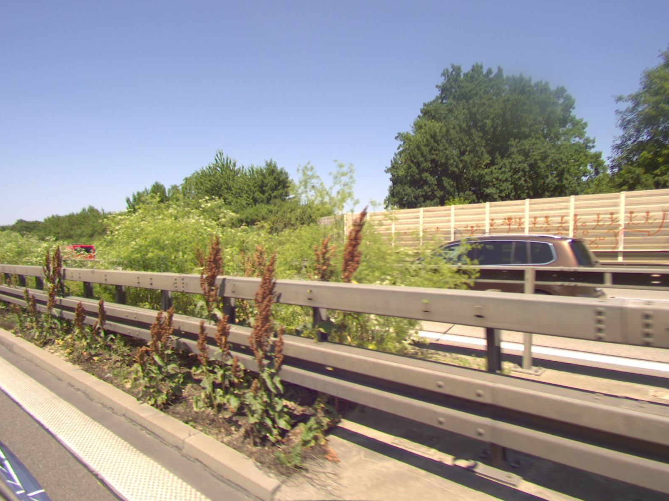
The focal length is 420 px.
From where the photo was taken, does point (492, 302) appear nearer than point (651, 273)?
Yes

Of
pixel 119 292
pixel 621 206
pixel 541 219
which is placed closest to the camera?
pixel 119 292

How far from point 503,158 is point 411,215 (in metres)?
20.4

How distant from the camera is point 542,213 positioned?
2077cm

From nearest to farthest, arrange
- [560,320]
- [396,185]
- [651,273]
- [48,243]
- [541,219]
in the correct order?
[560,320] → [651,273] → [48,243] → [541,219] → [396,185]

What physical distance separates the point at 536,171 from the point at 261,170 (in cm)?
3035

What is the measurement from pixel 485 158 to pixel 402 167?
7.58m

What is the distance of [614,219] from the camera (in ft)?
61.9

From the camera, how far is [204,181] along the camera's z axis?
53736mm

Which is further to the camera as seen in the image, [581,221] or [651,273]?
[581,221]

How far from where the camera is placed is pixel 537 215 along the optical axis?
68.5ft

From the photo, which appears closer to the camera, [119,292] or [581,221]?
[119,292]

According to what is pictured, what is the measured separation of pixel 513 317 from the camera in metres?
2.19

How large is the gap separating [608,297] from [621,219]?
66.7 ft

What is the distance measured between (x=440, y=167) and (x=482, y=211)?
14829mm

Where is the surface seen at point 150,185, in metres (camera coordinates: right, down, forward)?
(-28.85, -9.90, 65.21)

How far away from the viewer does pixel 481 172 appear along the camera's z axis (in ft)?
129

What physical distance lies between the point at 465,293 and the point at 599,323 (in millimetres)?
668

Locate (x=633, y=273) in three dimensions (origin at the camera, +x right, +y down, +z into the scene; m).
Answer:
(2.75, 0.21, 3.85)

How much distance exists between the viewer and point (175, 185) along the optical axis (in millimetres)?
79498

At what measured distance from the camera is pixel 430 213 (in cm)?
2465

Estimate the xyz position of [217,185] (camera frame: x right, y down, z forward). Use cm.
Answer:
(-1506, -806, 5349)

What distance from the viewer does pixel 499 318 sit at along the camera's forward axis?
87.5 inches
